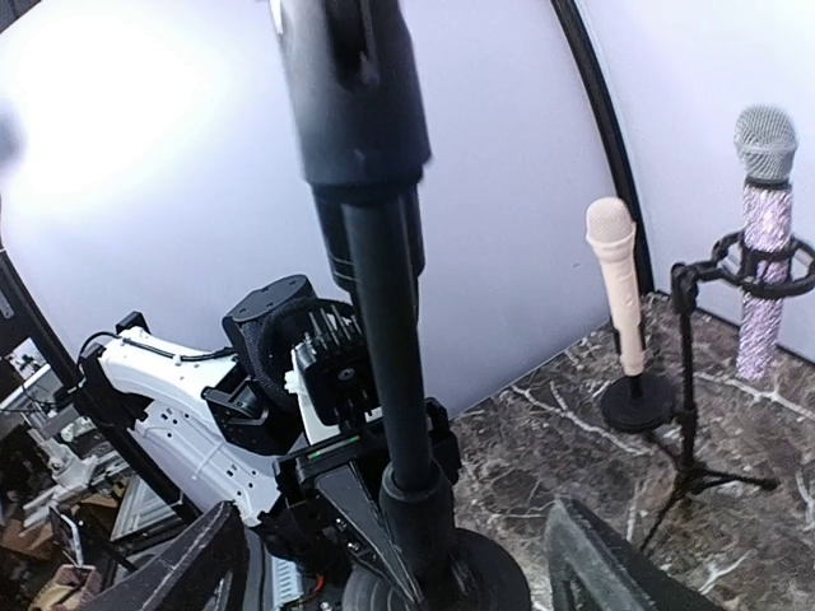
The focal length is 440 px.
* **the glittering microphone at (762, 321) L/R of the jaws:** right
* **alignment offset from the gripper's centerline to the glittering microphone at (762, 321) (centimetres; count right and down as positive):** 30.2, 4.2
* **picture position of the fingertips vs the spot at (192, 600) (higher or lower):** higher
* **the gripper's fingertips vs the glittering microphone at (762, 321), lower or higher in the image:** lower
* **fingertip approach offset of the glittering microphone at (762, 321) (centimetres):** 18.0
